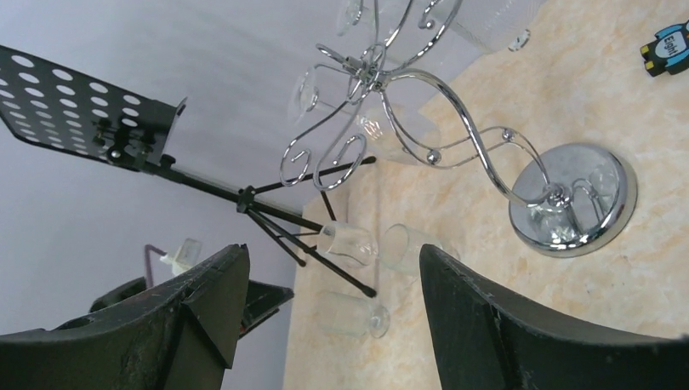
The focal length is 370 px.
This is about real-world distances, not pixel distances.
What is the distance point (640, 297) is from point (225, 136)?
2.836 ft

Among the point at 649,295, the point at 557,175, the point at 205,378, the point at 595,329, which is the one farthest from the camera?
the point at 557,175

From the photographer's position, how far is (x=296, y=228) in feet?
3.913

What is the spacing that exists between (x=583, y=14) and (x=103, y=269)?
3.459 feet

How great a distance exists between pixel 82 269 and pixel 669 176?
3.416 ft

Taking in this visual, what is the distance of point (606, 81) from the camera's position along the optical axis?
47.8cm

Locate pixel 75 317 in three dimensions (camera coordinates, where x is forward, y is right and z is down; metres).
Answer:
(0.766, -0.575, 0.260)

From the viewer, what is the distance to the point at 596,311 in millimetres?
393

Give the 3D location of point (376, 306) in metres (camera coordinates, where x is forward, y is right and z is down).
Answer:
(0.705, 0.061, 0.214)

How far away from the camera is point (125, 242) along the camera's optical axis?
35.02 inches

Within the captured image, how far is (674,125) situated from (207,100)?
0.814 m

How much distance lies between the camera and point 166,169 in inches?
27.43

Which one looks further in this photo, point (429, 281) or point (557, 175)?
point (557, 175)

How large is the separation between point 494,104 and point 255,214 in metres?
0.495

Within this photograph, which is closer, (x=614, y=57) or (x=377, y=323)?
(x=614, y=57)

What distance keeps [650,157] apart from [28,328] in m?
1.062

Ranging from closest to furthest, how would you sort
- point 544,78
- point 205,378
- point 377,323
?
point 205,378 < point 544,78 < point 377,323

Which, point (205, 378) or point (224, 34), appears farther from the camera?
point (224, 34)

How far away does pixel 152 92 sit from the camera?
81.8 centimetres

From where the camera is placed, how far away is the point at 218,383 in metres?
0.112

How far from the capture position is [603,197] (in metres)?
0.410

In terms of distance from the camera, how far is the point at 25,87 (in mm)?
528

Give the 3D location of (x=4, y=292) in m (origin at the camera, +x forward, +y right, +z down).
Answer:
(0.720, -0.682, 0.195)
